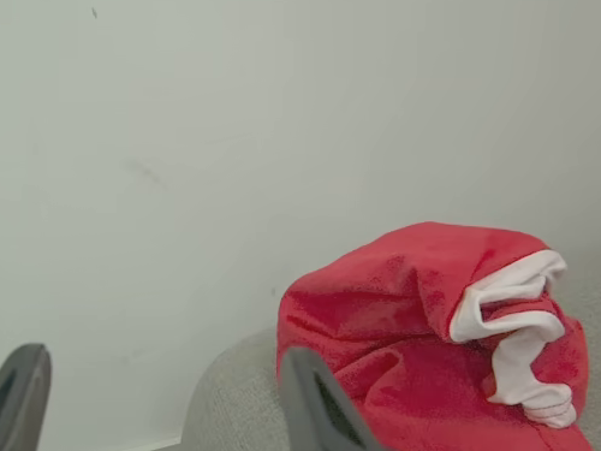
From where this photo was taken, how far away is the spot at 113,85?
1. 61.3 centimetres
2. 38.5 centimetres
1.
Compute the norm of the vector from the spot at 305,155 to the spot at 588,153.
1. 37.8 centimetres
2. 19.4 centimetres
1.
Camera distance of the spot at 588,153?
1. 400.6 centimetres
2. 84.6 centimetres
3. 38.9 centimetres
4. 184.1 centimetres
2.
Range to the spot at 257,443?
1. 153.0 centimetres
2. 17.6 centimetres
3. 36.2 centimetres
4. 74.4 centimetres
3.
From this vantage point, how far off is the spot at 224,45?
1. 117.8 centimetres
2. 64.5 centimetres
2.
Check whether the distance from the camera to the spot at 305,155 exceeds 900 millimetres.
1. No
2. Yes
1.
